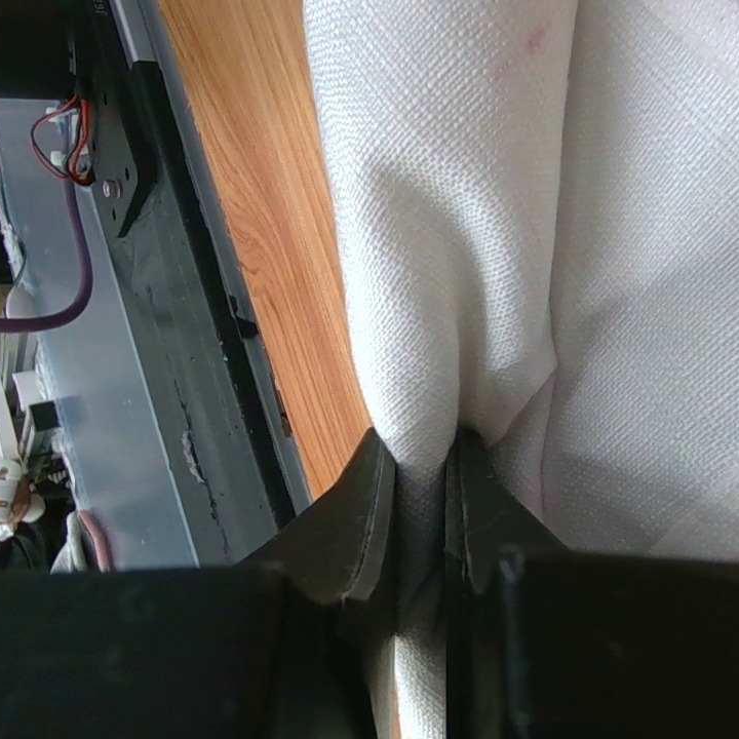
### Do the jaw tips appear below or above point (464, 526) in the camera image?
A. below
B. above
B

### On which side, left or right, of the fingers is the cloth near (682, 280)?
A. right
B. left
A

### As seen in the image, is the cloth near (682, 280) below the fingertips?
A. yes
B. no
B

